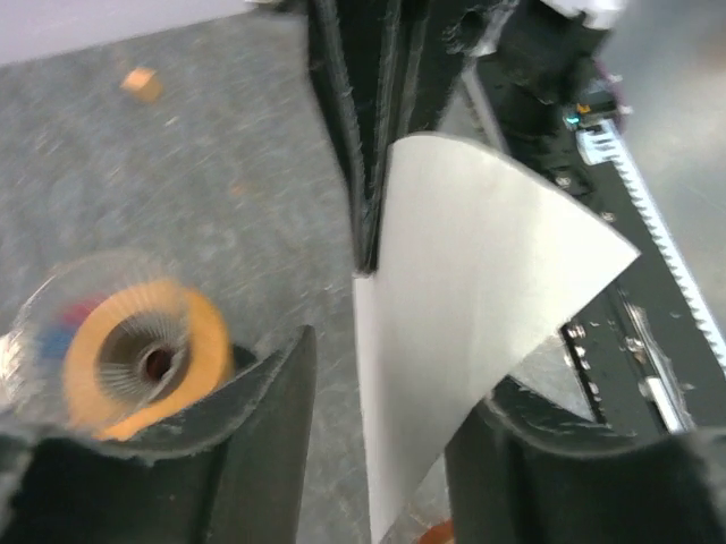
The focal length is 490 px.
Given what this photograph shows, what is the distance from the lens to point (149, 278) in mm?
282

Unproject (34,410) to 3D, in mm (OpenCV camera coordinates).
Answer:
(-163, 69, 247)

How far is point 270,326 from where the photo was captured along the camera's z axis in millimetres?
458

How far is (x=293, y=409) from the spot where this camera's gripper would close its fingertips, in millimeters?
38

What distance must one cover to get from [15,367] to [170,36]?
49.9 centimetres

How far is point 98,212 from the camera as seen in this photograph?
1.710 ft

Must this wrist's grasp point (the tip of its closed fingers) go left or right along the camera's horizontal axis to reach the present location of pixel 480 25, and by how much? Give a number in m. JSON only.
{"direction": "right", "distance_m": 0.025}

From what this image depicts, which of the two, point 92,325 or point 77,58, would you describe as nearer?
point 92,325

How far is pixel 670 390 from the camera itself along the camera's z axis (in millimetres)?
406

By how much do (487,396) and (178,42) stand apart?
65.2 cm

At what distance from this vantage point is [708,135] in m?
0.500

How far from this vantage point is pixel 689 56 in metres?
0.541

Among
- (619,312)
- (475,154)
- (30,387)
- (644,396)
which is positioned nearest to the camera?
(475,154)

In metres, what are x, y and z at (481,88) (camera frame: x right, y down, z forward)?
(0.132, -0.203, 0.539)

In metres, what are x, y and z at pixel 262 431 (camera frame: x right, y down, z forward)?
(-0.018, 0.029, 0.091)

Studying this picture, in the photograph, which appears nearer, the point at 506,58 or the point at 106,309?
the point at 106,309

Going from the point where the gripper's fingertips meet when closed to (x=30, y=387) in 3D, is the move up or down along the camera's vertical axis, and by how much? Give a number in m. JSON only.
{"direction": "down", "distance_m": 0.040}

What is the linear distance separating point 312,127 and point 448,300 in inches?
18.61

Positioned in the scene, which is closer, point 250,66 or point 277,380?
point 277,380

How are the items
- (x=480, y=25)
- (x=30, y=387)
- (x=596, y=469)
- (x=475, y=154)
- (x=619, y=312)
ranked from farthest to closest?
(x=619, y=312) → (x=30, y=387) → (x=480, y=25) → (x=475, y=154) → (x=596, y=469)

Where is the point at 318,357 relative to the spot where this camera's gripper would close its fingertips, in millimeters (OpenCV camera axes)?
(-43, 58, 295)

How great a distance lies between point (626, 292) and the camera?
17.37 inches

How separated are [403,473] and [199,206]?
0.443 metres

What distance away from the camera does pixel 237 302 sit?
1.542 feet

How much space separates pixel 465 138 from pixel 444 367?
1.485ft

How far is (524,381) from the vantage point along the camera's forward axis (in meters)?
0.421

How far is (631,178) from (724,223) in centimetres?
9.6
